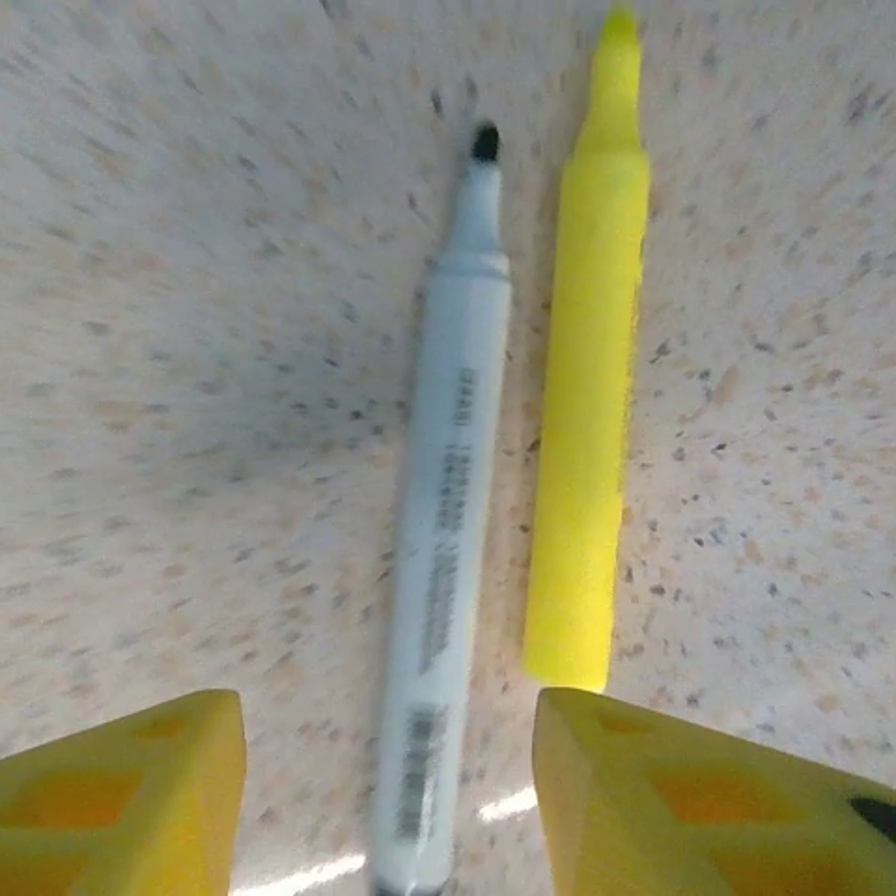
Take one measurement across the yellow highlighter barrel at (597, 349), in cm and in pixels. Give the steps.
Physical size ≈ 1.4 cm
Edge pixels: (549, 346), (631, 352)
Size in pixels = √((631 - 549)² + (352 - 346)²) = 82 px
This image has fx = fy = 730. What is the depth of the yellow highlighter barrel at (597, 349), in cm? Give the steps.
Depth = focal length × physical size / size in pixels = 730 × 1.4 / 82 = 12.5 cm
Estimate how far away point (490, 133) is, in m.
0.13
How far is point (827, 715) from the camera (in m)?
0.15
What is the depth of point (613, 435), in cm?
12.0
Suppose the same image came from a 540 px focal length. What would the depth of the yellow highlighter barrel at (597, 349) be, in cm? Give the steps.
Depth = focal length × physical size / size in pixels = 540 × 1.4 / 82 = 9.2 cm
